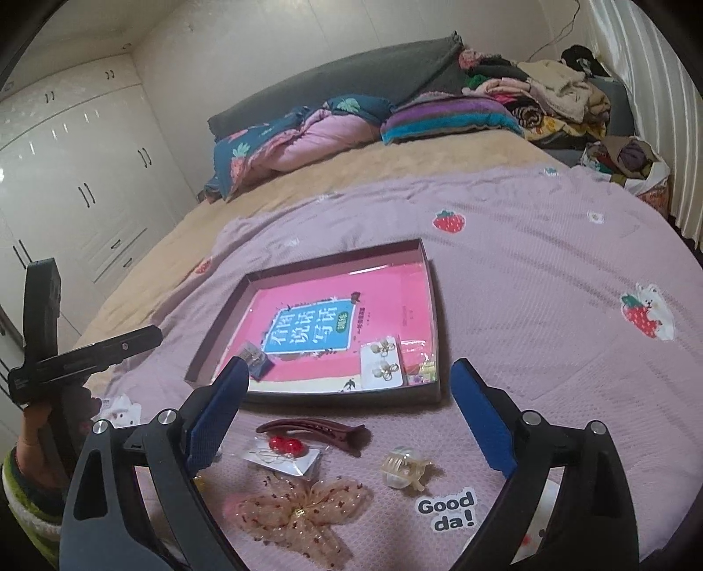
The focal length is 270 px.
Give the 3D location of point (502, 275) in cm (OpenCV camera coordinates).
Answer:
(19.4, -1.7, 30.1)

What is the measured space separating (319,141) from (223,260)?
865mm

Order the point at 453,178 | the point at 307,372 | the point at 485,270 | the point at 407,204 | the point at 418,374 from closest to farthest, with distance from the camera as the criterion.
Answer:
the point at 418,374 < the point at 307,372 < the point at 485,270 < the point at 407,204 < the point at 453,178

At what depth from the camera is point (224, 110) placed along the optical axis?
1854 mm

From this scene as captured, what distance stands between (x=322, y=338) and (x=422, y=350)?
0.122 m

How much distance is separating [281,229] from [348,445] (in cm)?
52.7

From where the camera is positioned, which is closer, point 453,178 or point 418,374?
point 418,374

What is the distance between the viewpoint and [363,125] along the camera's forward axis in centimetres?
112.3

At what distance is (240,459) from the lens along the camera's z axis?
0.225 meters

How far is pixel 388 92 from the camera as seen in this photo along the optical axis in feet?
5.015

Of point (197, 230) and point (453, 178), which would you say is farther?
point (197, 230)

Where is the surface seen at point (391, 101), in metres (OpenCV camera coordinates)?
(0.301, -1.327, 1.558)

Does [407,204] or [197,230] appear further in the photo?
[197,230]

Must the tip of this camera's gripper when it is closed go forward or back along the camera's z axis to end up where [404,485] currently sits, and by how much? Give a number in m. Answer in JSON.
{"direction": "forward", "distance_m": 0.024}

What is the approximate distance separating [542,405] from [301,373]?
25.1cm

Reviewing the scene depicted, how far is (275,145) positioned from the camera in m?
1.142

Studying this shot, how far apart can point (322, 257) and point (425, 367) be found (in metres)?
0.235

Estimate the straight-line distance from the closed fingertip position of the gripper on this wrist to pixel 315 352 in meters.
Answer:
0.191

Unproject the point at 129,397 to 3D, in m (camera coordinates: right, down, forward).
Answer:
(-0.399, 0.198, 0.338)

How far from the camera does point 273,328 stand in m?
0.368

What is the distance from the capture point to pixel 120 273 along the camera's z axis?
167.0 cm

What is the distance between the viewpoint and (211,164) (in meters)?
2.290

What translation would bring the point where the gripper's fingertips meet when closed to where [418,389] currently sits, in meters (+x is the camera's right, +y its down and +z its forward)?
(0.056, 0.046, 0.075)

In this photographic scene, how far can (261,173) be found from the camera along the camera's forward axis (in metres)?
1.265

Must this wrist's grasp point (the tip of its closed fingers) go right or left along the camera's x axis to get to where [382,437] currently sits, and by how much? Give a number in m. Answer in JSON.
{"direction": "right", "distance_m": 0.029}

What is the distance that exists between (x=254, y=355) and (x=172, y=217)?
2.697 metres

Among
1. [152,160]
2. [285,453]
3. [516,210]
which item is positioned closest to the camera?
[285,453]
